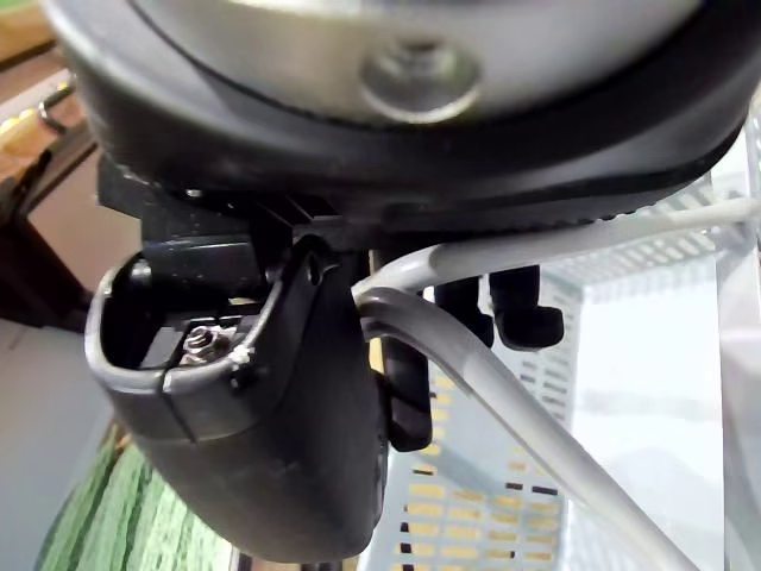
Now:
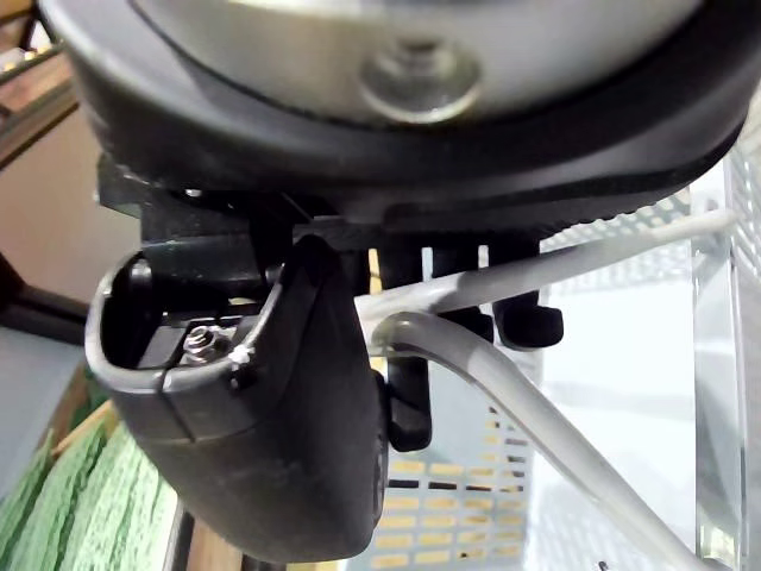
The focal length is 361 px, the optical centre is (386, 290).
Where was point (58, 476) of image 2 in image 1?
[124, 469]
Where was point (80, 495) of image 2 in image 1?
[145, 487]
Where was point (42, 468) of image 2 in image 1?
[108, 462]
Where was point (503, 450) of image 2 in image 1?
hidden
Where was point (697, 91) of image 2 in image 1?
on the gripper
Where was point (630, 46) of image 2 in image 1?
on the gripper
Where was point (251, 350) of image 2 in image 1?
on the gripper
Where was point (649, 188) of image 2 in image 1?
on the gripper
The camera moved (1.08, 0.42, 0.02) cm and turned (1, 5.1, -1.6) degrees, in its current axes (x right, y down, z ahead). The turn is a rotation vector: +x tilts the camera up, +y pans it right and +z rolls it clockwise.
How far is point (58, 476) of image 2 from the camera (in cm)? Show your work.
Same point in image 1: (124, 469)
Lens distortion: small
Corrected for the turn = (124, 469) rotated by (-1, -5.1, 1.6) degrees = (63, 482)
Parallax in y = 482 - 476 = 6 px, too small to triangulate
Depth ~ 40.9 cm
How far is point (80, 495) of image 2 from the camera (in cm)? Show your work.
Same point in image 1: (145, 487)
Lens distortion: small
Corrected for the turn = (145, 487) rotated by (-1, -5.1, 1.6) degrees = (87, 501)
Parallax in x = 87 - 80 = 7 px, too small to triangulate
Depth ~ 36.5 cm
